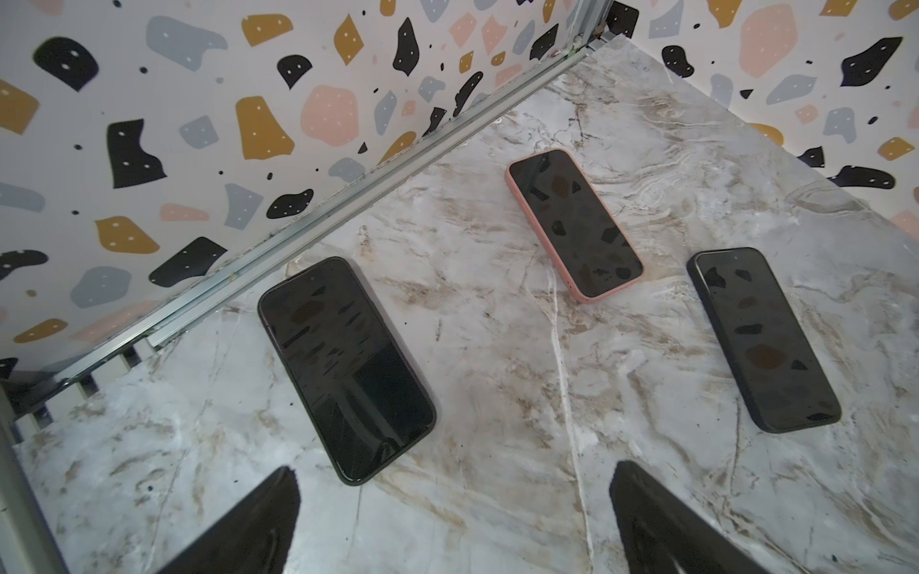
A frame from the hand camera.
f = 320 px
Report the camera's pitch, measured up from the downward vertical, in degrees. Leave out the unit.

27

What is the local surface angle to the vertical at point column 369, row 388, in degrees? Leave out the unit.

89

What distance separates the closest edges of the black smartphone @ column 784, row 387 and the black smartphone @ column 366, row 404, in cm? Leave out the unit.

24.5

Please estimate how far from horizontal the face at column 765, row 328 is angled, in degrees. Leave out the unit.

1

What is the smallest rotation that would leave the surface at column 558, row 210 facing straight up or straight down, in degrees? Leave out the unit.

1

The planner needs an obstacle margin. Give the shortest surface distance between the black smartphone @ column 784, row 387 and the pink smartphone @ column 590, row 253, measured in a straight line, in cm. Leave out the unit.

4.6

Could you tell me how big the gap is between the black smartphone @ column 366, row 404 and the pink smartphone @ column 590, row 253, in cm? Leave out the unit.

14.5

